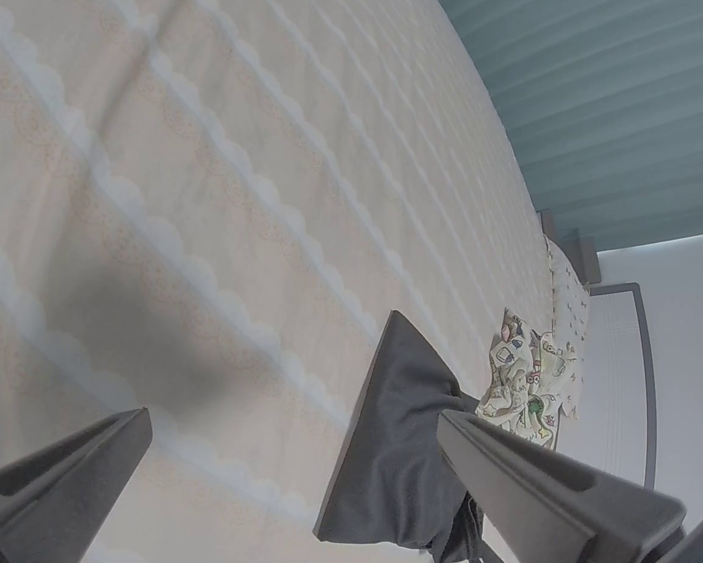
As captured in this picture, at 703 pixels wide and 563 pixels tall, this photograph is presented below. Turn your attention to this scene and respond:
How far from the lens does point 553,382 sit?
0.52 m

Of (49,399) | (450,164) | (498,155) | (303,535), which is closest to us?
(49,399)

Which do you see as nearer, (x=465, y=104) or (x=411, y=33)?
(x=411, y=33)

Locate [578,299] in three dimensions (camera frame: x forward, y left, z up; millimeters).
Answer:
(1387, -1105, -96)

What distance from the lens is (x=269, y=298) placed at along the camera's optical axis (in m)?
0.19

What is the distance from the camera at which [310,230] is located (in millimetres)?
229

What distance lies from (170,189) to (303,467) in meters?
0.20

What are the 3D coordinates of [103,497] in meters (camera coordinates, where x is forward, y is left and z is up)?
(0.054, 0.059, -0.057)

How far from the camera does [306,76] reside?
0.810 ft

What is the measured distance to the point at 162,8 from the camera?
141mm

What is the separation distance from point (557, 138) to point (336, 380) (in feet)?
5.59

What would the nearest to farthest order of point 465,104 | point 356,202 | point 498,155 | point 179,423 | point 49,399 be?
1. point 49,399
2. point 179,423
3. point 356,202
4. point 465,104
5. point 498,155

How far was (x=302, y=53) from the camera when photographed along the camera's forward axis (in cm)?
24.7

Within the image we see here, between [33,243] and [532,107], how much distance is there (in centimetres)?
175.6

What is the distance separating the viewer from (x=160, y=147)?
0.474 ft

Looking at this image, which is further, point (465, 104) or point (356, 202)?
point (465, 104)

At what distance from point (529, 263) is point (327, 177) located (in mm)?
911

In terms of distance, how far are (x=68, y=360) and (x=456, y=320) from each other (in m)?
0.42

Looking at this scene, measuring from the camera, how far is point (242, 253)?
0.594ft

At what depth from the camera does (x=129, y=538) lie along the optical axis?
107mm

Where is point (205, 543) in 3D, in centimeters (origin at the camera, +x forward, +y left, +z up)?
(13.6, 7.6, -15.3)

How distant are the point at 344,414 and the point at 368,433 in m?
0.02

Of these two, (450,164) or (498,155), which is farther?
(498,155)
